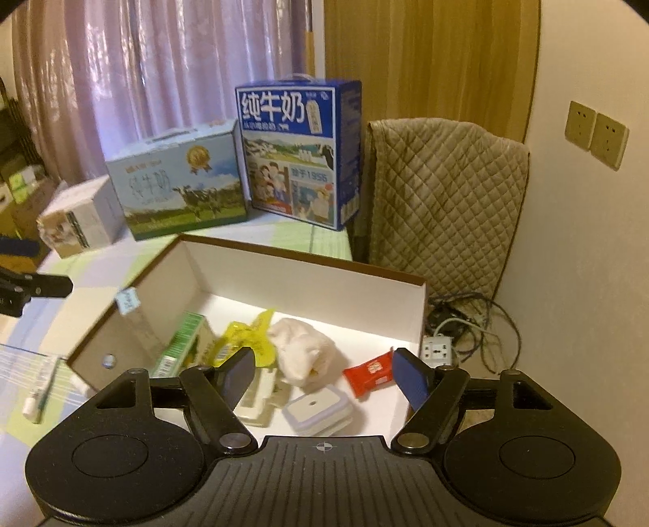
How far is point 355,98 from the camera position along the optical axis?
1.511 ft

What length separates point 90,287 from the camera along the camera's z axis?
49.4 centimetres

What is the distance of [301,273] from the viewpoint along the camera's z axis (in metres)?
0.372

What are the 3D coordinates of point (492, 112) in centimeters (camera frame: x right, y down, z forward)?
(39.6, -39.8, 55.4)

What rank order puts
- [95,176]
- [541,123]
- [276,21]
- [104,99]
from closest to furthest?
[541,123], [276,21], [104,99], [95,176]

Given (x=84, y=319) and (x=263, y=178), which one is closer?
(x=84, y=319)

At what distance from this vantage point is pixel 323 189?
541 mm

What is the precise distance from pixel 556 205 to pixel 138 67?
5.747 ft

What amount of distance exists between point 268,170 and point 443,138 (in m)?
0.378

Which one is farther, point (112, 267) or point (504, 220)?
point (504, 220)

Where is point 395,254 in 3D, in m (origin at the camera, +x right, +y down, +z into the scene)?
(0.171, -0.063, 0.708)

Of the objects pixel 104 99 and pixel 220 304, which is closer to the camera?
pixel 220 304

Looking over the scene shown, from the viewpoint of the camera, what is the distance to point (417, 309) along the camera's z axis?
34.5cm

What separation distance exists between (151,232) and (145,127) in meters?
1.082

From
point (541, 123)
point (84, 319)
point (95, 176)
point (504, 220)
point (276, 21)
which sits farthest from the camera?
point (95, 176)

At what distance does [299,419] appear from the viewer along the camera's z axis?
10.97 inches

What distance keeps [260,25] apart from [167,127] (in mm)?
692

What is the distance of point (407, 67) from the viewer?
49.8 centimetres

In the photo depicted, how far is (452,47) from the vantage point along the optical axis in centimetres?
45.7

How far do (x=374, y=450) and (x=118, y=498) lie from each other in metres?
0.051

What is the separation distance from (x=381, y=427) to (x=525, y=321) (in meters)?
0.602

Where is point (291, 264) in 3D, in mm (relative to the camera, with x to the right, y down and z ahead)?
(-40, -20, 369)

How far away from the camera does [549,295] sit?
1.906 ft
